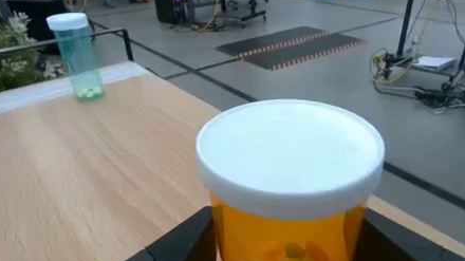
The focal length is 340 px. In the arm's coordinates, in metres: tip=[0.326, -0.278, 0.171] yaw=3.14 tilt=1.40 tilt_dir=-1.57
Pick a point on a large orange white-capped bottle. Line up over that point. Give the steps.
Large orange white-capped bottle: at (289, 233)
Going straight down, the gripper lands at: (285, 224)
Offset right in the image ≈ -0.001 m
Offset up in the image ≈ -0.022 m
Image right, in the arm's axes = (cos(yaw), sin(yaw)) = (cos(3.14), sin(3.14)) = (-1.000, 0.002)
Image up, in the arm's axes = (-sin(yaw), cos(yaw)) = (-0.002, -1.000)
Move = offset right × image right + offset up × image up = -0.001 × (-1.000, 0.002) + (-0.022) × (-0.002, -1.000) = (0.001, 0.022) m
Goal = tip + move = (0.326, -0.278) + (0.001, 0.022) = (0.327, -0.256) m
Distance to move = √(0.001² + 0.022²) = 0.022 m
Lined up before the move (within 0.02 m)? 0.022 ≥ 0.02, so no
